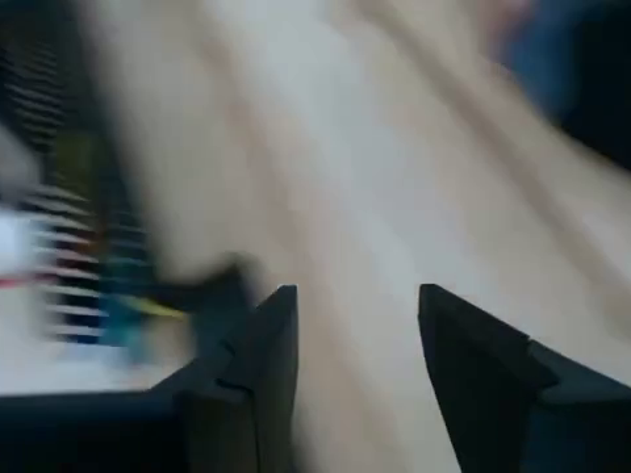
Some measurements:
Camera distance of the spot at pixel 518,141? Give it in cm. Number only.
20.9
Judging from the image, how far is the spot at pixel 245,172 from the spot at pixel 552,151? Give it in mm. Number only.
174
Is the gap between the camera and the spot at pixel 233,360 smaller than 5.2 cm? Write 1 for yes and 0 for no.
0
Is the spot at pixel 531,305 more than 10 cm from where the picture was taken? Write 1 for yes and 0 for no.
1
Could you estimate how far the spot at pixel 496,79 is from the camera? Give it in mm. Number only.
223
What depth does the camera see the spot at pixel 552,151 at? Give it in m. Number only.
0.200
